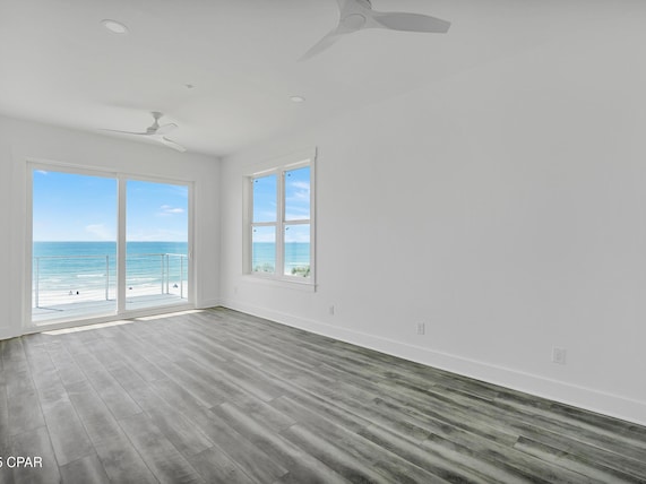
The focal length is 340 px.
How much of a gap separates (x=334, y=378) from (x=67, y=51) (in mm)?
3467

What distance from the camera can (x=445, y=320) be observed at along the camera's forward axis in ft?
10.7

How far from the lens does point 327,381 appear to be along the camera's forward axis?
9.69 feet

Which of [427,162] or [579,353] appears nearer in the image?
[579,353]

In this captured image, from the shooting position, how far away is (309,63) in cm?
296

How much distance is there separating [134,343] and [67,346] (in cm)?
70

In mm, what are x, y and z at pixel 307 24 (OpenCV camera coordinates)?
(-110, -1520, 2407)

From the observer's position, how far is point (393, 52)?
2.77 meters

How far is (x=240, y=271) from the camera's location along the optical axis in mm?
5874

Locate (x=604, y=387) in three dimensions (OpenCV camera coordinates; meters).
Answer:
(1.98, 1.02, 2.42)

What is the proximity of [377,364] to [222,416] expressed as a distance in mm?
1576

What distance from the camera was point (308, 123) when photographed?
177 inches

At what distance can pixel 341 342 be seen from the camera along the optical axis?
4136 millimetres

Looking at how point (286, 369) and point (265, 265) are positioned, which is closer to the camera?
point (286, 369)

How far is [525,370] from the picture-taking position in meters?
2.77

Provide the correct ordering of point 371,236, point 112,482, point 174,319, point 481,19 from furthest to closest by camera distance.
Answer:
point 174,319, point 371,236, point 481,19, point 112,482

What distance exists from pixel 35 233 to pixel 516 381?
5826mm

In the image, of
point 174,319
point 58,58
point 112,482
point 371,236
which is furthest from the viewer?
point 174,319

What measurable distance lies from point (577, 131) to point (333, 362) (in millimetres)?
2827

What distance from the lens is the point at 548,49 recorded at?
2.65 m

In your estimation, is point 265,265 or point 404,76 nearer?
point 404,76

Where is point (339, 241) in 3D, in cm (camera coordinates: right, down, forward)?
(21, -1, 426)

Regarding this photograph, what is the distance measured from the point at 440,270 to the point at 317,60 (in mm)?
2186
